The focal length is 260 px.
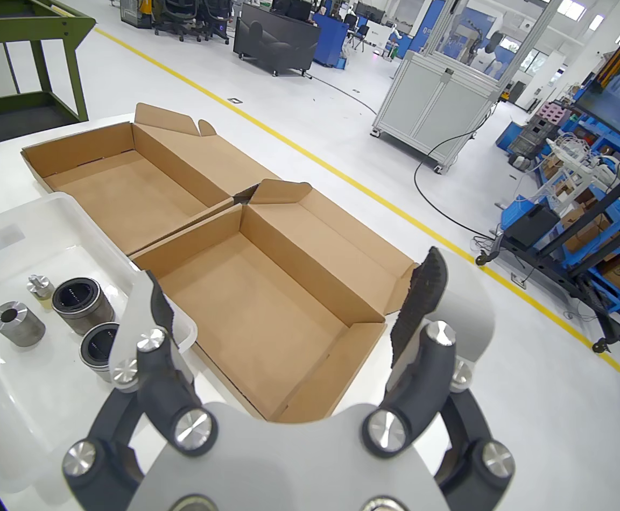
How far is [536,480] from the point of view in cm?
95.7

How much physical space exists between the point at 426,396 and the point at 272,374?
336 mm

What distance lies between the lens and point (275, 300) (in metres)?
0.444

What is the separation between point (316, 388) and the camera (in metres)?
0.341

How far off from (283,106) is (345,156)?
39.02 inches

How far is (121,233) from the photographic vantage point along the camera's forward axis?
0.436 m

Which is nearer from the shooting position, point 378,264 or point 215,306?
point 215,306

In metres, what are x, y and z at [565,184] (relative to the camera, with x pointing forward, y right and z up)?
(2.195, 2.292, 0.637)

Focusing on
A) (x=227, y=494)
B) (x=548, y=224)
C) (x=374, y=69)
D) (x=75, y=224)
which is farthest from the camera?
(x=374, y=69)

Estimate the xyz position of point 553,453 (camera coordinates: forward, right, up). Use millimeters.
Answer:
(1054, 1089, -884)

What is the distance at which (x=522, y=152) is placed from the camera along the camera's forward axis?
3.899 m

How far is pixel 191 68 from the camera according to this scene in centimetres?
267.2

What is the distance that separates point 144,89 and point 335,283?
257.5cm

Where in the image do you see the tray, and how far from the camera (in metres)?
(32,389), 0.274 metres

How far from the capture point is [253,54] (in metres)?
3.360

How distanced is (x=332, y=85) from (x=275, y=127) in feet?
7.716

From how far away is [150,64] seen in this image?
242.4 centimetres

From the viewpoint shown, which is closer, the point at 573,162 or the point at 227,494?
the point at 227,494
